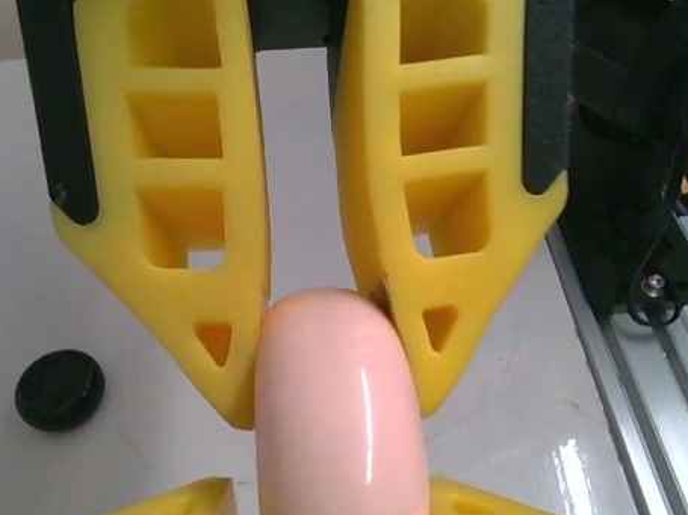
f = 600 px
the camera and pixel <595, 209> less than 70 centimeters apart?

yes

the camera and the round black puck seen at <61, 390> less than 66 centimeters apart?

yes

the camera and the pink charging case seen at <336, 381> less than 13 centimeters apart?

yes

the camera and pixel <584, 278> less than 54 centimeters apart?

yes

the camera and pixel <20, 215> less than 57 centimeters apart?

yes

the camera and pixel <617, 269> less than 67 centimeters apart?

yes

